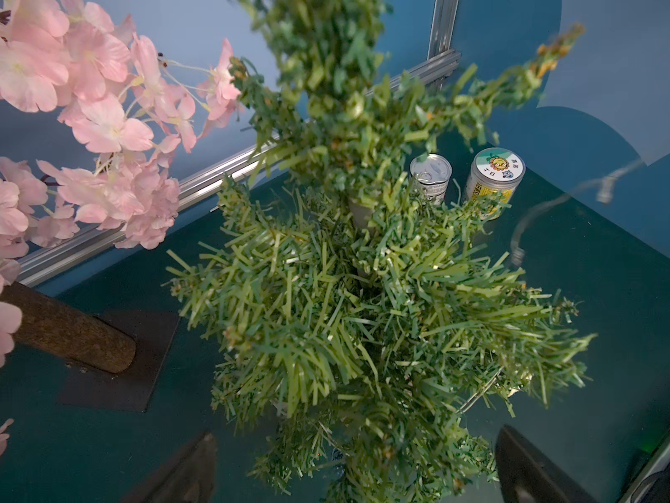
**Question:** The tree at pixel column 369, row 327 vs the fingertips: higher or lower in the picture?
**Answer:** The tree at pixel column 369, row 327 is higher in the picture.

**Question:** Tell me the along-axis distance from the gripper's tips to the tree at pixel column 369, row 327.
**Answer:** That'd be 3.3 centimeters.

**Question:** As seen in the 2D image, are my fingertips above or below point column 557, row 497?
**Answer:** The fingertips appear above point column 557, row 497 in the 2D image.

